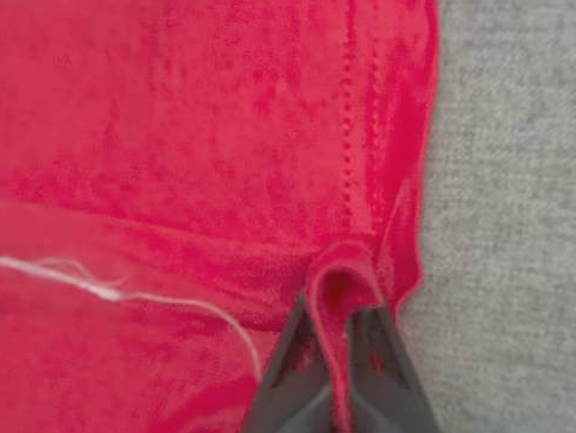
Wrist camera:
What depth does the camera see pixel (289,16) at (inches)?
roughly 4.2 in

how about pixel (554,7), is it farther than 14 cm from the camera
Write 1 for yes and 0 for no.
0

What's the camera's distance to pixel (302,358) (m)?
roughly 0.086 m

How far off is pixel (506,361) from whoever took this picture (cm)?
roughly 8.8 cm

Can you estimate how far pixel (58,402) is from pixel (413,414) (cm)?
roughly 6.5 cm

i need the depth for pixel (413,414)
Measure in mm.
roughly 72 mm

